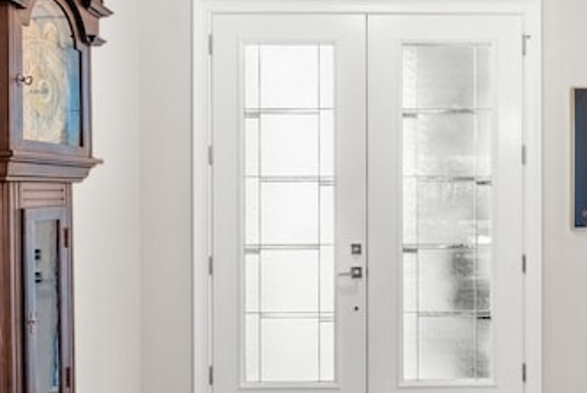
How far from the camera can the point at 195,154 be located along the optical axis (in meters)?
3.78

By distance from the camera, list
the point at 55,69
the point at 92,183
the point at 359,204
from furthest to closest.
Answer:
the point at 359,204 → the point at 92,183 → the point at 55,69

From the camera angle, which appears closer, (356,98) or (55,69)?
(55,69)

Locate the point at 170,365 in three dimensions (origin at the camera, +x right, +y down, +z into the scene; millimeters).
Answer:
(-669, 936, 3825)

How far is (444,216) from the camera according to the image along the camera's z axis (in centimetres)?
368

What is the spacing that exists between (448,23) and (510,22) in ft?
1.15

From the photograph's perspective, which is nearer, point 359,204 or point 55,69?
point 55,69

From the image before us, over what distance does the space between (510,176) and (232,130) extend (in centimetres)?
157

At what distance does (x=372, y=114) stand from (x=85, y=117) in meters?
1.91

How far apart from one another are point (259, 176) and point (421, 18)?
126 cm

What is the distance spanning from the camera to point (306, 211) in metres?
3.74

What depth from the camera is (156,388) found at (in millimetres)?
3838

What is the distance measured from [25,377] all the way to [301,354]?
2.16 m

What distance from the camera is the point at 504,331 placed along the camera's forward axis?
12.0ft

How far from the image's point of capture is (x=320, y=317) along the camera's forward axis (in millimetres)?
3733

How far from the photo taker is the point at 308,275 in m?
3.74

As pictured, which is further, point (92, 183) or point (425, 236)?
point (425, 236)

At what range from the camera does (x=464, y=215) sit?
3.68m

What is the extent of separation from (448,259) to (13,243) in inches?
99.4

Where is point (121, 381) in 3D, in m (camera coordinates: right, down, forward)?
(-0.87, 0.94, 3.56)

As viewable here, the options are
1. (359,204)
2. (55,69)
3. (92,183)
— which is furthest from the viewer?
(359,204)

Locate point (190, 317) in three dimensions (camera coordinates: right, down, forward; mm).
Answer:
(-563, 672, 3813)

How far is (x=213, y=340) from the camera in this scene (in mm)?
3794
